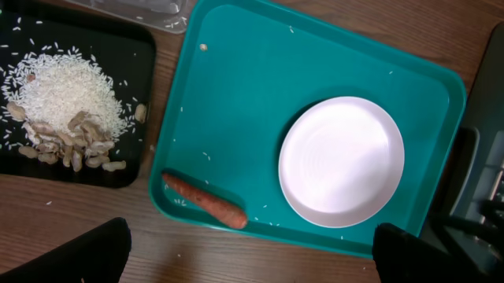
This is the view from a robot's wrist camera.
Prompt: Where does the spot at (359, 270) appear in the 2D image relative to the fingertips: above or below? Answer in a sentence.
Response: The spot at (359, 270) appears below the fingertips in the 2D image.

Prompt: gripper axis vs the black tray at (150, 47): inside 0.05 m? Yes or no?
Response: No.

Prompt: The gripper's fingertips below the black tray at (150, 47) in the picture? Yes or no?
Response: Yes.

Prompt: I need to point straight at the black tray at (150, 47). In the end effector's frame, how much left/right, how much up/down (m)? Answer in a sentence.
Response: To line the gripper up with the black tray at (150, 47) in its own frame, it should move 0.12 m to the left and 0.04 m up.

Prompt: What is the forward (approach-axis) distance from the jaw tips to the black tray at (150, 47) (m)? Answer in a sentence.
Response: In the pointing direction, the distance still to close between the jaws and the black tray at (150, 47) is 0.26 m.

